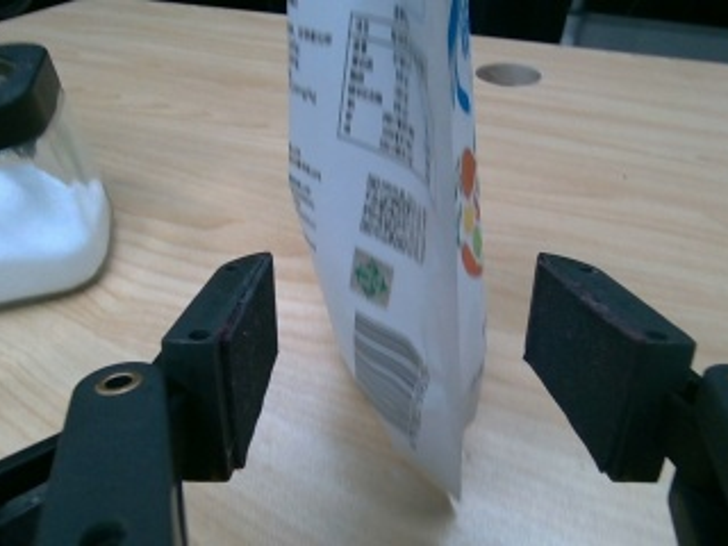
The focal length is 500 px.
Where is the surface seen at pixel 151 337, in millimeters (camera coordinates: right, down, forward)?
(-81, 25, 188)

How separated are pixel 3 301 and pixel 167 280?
62 millimetres

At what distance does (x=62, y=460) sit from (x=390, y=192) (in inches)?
3.06

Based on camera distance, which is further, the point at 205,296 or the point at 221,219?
the point at 221,219

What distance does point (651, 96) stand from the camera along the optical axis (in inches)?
13.46

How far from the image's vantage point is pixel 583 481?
14.2 centimetres

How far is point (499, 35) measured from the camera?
1.503 metres

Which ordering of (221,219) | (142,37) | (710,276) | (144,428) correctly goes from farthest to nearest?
1. (142,37)
2. (221,219)
3. (710,276)
4. (144,428)

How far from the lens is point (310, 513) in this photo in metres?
0.137

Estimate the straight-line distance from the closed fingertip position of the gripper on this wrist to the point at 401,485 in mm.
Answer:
63

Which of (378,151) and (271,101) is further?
(271,101)

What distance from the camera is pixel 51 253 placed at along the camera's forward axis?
7.60 inches

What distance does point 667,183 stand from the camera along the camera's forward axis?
26.0 cm

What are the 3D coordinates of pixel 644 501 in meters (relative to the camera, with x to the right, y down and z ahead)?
(0.078, 0.064, 0.137)

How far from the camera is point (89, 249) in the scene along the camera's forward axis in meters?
0.205

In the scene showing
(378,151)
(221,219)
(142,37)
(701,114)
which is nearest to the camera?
(378,151)

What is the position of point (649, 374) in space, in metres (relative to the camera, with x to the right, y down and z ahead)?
(0.041, 0.015, 0.071)

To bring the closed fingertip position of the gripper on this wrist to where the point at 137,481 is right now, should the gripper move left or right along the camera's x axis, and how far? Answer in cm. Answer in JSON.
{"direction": "left", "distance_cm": 3.2}

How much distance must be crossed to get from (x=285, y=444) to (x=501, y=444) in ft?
0.218

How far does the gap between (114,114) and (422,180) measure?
1.055ft

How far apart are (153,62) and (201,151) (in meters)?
0.186

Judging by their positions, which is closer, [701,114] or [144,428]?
[144,428]

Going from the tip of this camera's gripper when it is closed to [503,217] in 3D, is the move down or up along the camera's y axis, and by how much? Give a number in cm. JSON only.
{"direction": "up", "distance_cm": 3.4}

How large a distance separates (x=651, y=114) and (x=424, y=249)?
0.292 m

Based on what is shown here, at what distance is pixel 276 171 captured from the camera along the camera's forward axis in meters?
0.280

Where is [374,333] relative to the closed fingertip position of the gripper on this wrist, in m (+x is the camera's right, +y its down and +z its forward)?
(-0.006, 0.009, 0.016)

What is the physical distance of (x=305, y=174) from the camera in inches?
5.13
